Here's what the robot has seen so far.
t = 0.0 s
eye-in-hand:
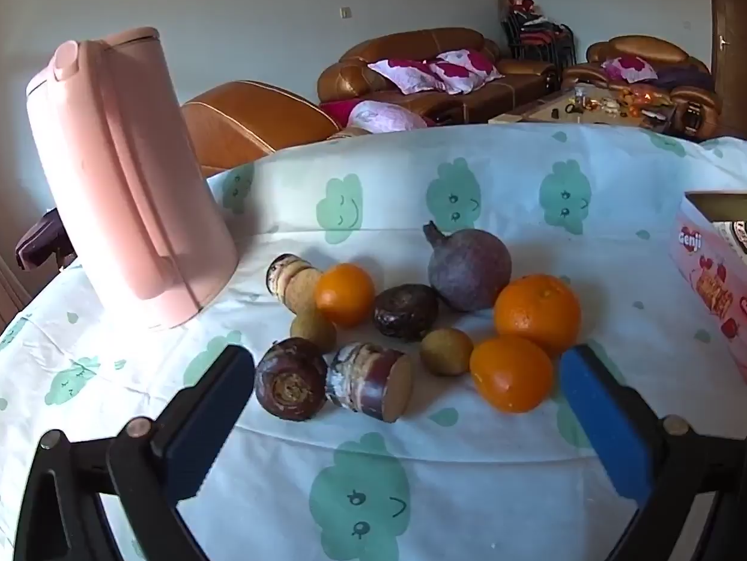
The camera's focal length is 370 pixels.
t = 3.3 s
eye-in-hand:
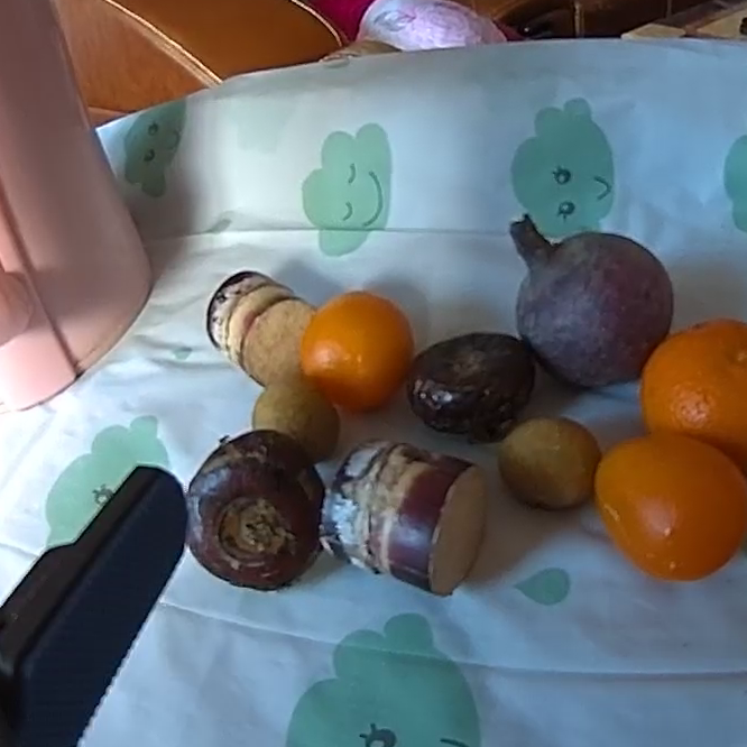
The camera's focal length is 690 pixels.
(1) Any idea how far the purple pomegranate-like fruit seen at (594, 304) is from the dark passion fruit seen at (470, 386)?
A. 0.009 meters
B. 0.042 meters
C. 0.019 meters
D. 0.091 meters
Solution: B
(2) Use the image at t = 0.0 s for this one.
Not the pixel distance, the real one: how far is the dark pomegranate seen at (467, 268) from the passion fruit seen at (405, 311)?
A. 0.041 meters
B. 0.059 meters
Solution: A
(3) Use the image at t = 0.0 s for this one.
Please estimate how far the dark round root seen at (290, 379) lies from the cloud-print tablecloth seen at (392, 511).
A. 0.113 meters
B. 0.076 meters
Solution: B
